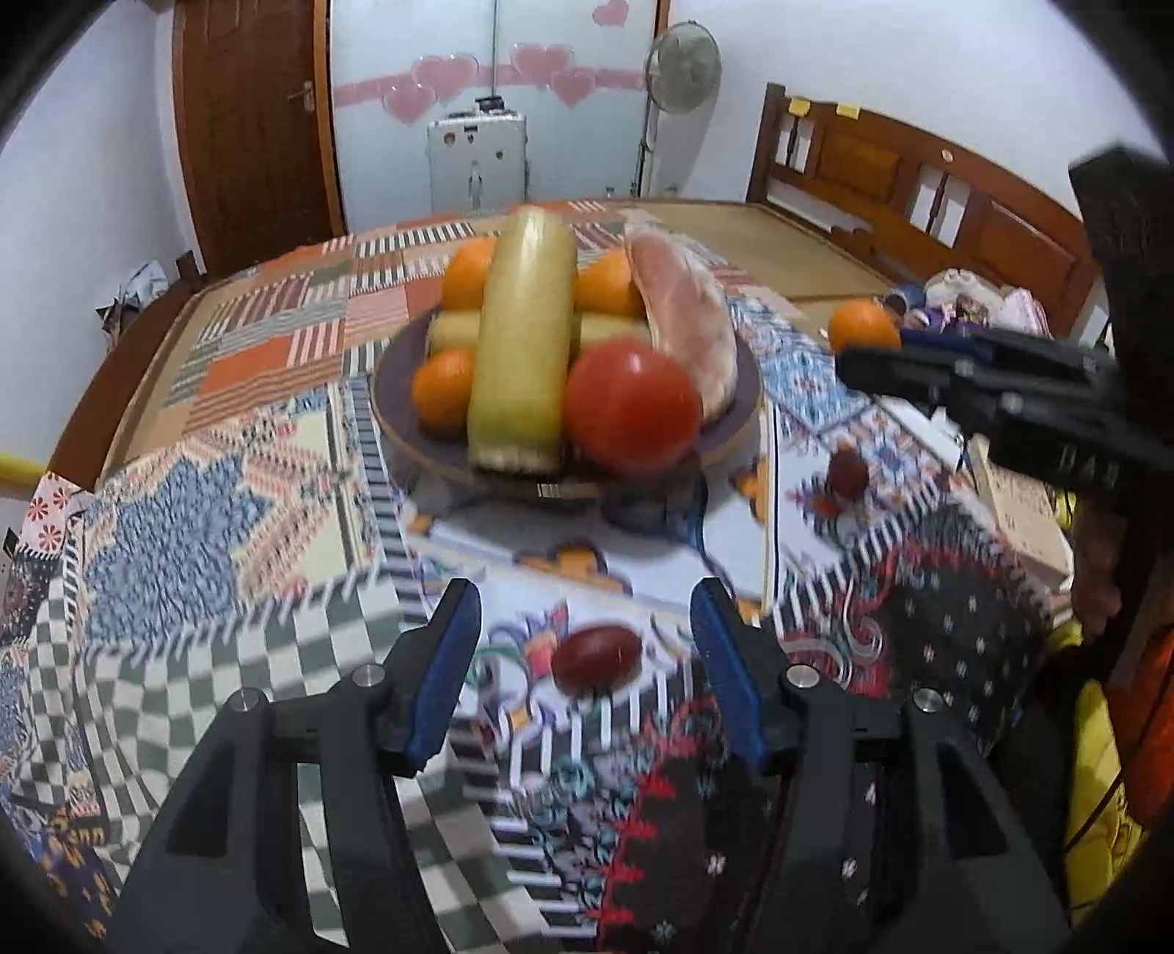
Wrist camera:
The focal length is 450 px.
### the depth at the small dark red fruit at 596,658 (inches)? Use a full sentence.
Relative to the camera, the small dark red fruit at 596,658 sits at a depth of 4.9 in.

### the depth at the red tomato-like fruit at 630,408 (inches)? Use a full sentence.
Relative to the camera, the red tomato-like fruit at 630,408 sits at a depth of 5.5 in.

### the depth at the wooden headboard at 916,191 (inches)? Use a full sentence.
Relative to the camera, the wooden headboard at 916,191 sits at a depth of 33.3 in.

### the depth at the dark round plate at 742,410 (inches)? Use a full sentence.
Relative to the camera, the dark round plate at 742,410 sits at a depth of 7.7 in.

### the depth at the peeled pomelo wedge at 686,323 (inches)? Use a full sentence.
Relative to the camera, the peeled pomelo wedge at 686,323 sits at a depth of 7.6 in.

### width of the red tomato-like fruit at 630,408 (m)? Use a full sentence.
From the image, the width of the red tomato-like fruit at 630,408 is estimated at 0.048 m.

